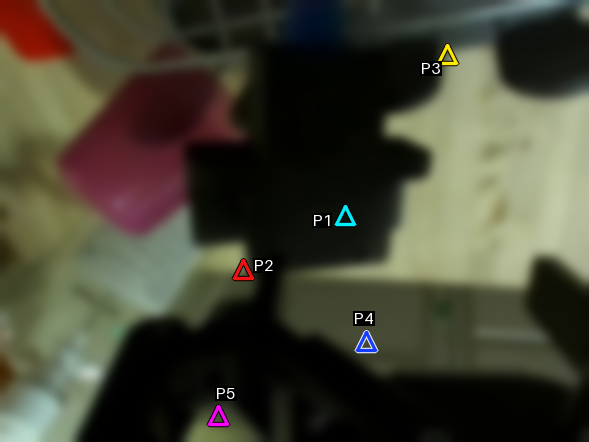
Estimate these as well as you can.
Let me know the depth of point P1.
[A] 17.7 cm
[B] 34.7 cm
A
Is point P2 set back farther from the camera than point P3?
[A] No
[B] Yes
B
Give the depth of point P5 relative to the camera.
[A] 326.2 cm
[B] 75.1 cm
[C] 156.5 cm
B
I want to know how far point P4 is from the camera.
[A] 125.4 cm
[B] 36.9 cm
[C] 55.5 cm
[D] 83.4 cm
D
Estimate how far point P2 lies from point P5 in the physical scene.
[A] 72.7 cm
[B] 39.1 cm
B
